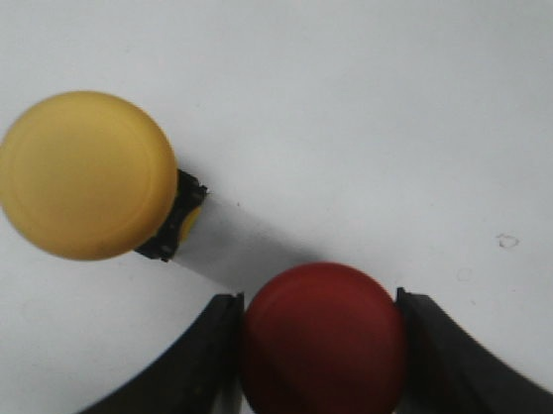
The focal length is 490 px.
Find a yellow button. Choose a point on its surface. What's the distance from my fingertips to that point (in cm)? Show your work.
Where the fingertips would meet: at (316, 356), depth ≈ 11.6 cm
Yellow button: at (89, 172), depth ≈ 11.0 cm
Forward = object depth − fingertip depth = 11.0 − 11.6 = -0.6 cm
Right of the fingertips ≈ -5.0 cm
Down from the fingertips ≈ -4.3 cm
Distance = √(forward² + right² + down²) = √((-0.6)² + (-5.0)² + (-4.3)²) = 6.6 cm
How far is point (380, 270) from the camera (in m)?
0.196
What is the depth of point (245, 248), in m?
0.189
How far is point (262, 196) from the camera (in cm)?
19.1
